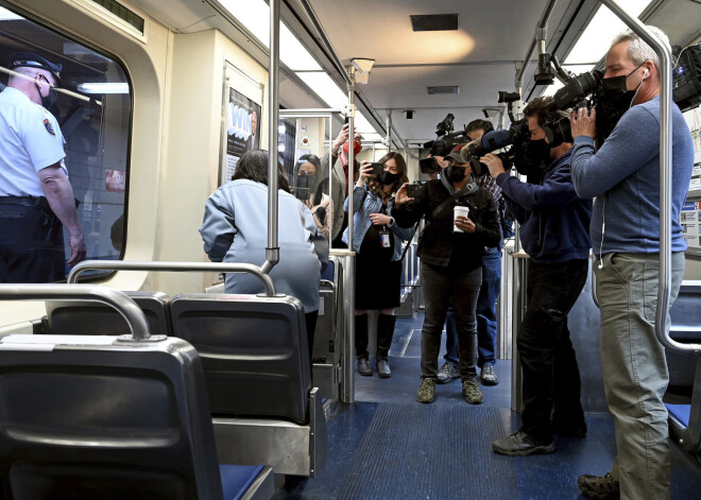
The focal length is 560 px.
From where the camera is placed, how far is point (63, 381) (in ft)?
2.89

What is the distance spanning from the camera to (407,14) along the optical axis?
14.4 feet

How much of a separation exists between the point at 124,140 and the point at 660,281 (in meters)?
3.15

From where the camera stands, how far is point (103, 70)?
327 cm

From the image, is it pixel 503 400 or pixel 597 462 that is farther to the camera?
pixel 503 400

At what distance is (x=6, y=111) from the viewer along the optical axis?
2490 millimetres

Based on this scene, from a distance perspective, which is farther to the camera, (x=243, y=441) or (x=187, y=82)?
(x=187, y=82)

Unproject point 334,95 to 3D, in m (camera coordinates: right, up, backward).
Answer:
(-0.19, 1.84, -6.63)

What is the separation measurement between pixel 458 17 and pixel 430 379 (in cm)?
282

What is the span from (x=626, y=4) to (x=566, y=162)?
1.92m

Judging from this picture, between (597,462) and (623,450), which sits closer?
(623,450)

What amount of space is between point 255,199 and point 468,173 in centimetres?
179

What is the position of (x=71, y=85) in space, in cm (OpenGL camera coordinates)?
(-145, 86, -292)

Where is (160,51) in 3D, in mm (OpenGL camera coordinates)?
(-1272, 1333, -3758)

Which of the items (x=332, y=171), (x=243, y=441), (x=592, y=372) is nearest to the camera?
(x=243, y=441)

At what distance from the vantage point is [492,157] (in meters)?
2.90

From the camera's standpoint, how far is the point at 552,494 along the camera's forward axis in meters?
2.41

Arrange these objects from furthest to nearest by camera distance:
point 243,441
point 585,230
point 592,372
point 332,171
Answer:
point 332,171
point 592,372
point 585,230
point 243,441

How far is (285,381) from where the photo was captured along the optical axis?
5.65ft

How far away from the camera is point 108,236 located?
3.41m

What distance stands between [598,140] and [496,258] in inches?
91.2

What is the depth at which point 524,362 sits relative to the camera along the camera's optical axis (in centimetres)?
281

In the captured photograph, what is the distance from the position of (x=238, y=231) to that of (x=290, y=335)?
91cm
